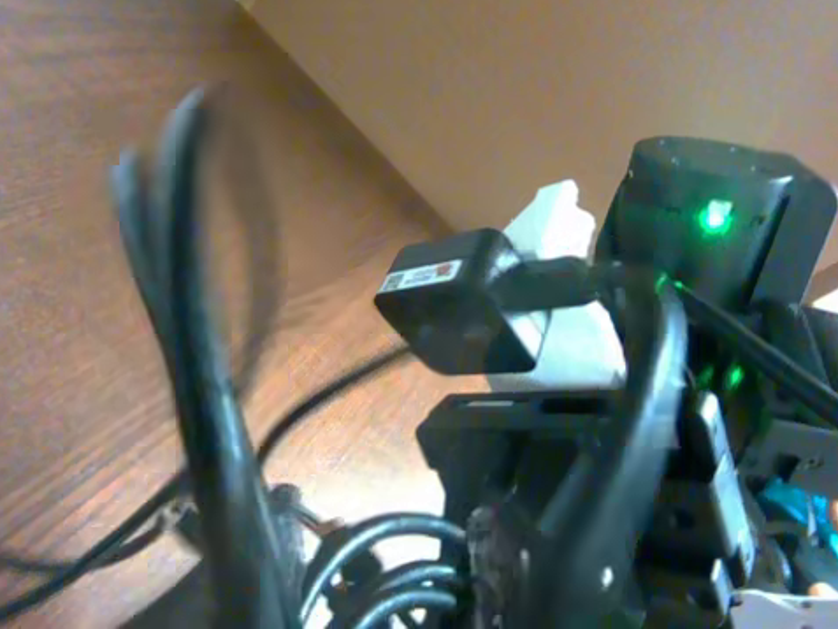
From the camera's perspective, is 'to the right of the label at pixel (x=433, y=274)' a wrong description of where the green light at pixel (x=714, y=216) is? no
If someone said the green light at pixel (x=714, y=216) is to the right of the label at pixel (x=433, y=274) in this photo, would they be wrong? no
